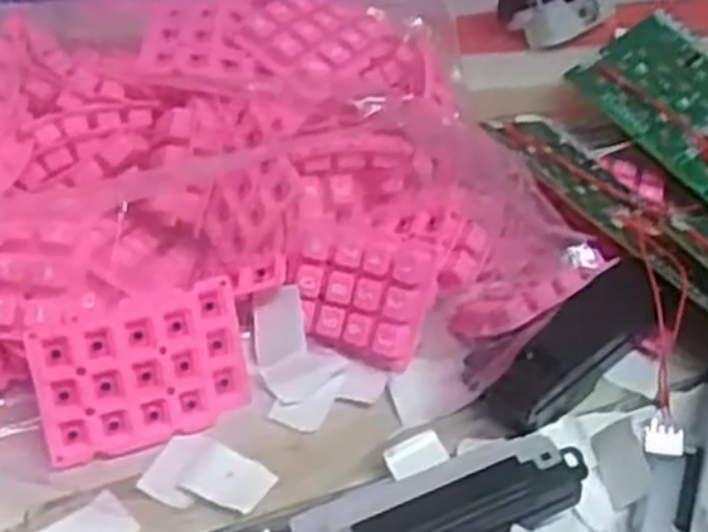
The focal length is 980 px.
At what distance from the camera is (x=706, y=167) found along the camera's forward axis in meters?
0.462

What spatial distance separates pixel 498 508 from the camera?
0.319 metres

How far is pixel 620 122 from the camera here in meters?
0.484

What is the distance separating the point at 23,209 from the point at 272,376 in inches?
4.42

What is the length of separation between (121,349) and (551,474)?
0.155 metres

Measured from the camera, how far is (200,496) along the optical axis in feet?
1.131

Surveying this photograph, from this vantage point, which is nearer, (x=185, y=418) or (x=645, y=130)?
(x=185, y=418)

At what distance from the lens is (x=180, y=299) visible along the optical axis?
0.354 m

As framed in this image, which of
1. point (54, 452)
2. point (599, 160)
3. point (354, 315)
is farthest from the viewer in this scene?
point (599, 160)

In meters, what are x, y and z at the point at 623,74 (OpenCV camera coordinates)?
(0.139, -0.099, 0.496)

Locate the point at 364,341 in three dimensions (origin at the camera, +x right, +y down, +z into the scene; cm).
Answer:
(0.4, 3.0, 38.6)

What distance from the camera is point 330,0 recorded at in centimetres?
44.0

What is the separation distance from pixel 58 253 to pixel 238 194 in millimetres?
73

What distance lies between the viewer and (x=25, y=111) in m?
0.404

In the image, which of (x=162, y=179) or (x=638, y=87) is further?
(x=638, y=87)

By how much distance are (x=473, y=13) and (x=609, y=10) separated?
0.077m

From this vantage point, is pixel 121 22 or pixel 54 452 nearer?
pixel 54 452

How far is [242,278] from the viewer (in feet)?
1.259

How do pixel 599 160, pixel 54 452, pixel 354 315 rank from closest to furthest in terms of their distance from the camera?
pixel 54 452, pixel 354 315, pixel 599 160

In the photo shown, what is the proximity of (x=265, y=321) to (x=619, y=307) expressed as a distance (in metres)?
0.143

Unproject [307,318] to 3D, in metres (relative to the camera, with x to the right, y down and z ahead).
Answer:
(-0.019, 0.021, 0.396)

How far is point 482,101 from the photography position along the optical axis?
0.497 meters

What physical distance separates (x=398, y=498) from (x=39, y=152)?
20.2cm
